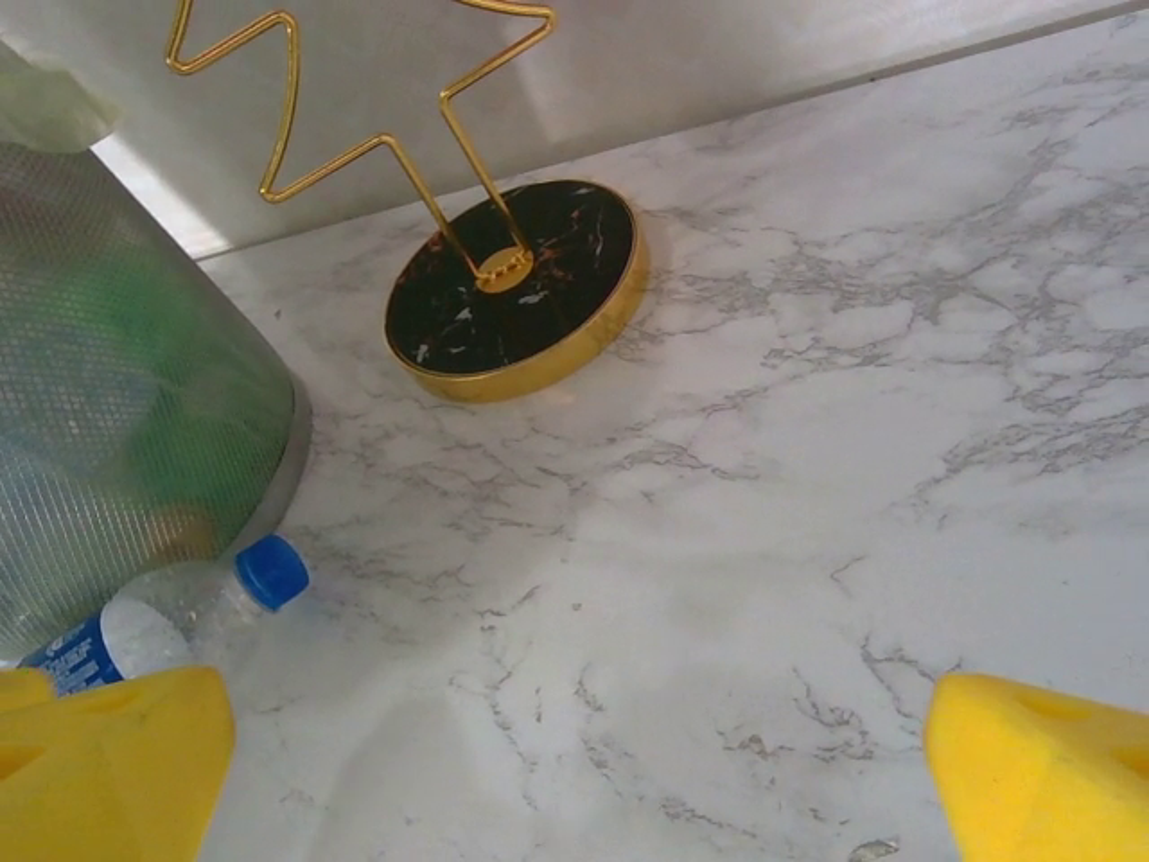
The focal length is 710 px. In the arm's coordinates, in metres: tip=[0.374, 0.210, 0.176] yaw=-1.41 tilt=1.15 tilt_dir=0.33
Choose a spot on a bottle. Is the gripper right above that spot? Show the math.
Bottle: pixel (185, 611)
Where the gripper would land: below the image
Offset right in the image ≈ -0.225 m
Offset up in the image ≈ 0.101 m
Image right, in the arm's axes = (cos(yaw), sin(yaw)) = (cos(-1.41), sin(-1.41)) = (0.160, -0.987)
Image up, in the arm's axes = (-sin(yaw), cos(yaw)) = (0.987, 0.160)
Move = offset right × image right + offset up × image up = -0.225 × (0.160, -0.987) + 0.101 × (0.987, 0.160) = (0.064, 0.238) m
Target = tip + move = (0.374, 0.210) + (0.064, 0.238) = (0.438, 0.448) m
Distance to move = √(0.064² + 0.238²) = 0.246 m
Lined up (within 0.02 m)? 0.246 ≥ 0.02, so no
